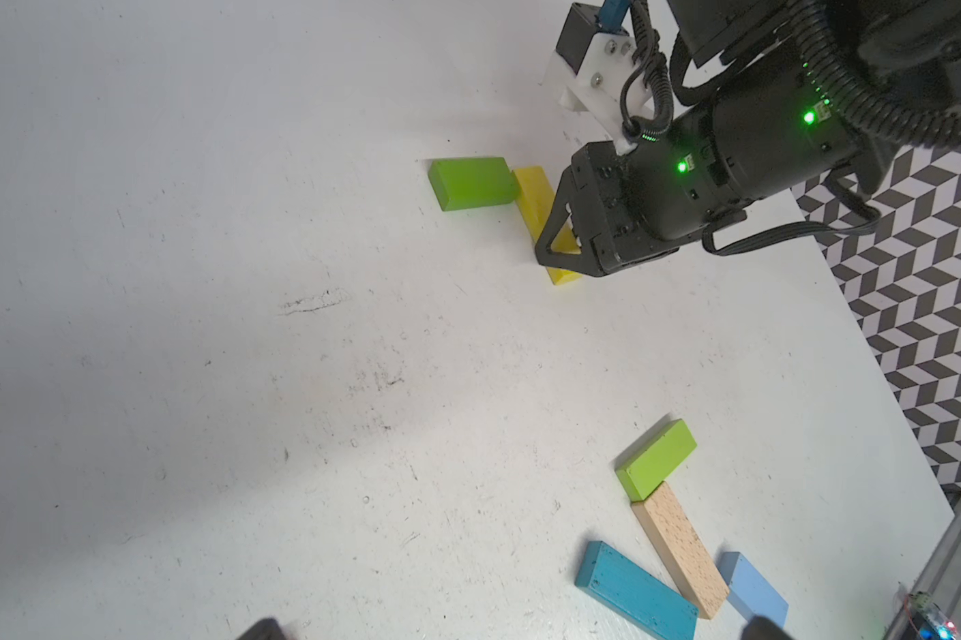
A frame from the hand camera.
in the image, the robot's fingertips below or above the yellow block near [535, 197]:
Below
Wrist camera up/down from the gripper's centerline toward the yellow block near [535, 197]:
Up
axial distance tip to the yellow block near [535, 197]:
31 cm
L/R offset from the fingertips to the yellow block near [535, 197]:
4 cm to the right
